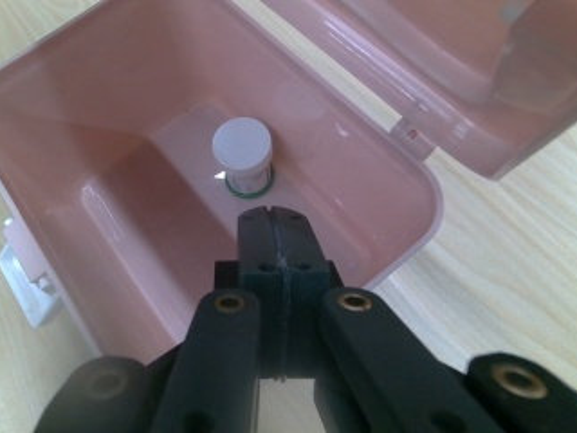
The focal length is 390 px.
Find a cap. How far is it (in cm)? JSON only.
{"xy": [242, 147], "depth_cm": 26.2}
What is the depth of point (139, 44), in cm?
26.2
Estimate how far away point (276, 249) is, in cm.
9.0
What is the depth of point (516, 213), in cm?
28.1
